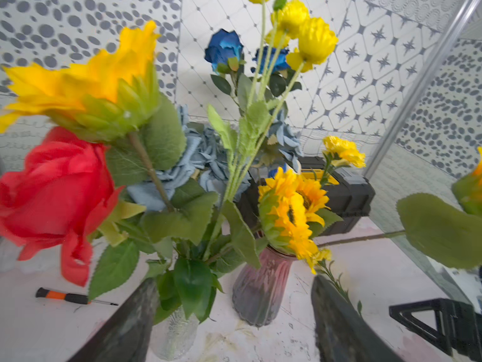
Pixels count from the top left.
The hand is nearer to either the red rose near [51, 203] or the yellow bloom near [317, 40], and that one is the red rose.
The axial distance from the jaws to the sunflower stem near [148, 166] is 3.4 inches.
For the fingers to line up with the sunflower stem near [148, 166], the hand should shift 2.6 inches to the left.
In the wrist camera image, pointing straight at the sunflower stem near [148, 166] requires the gripper to move up.
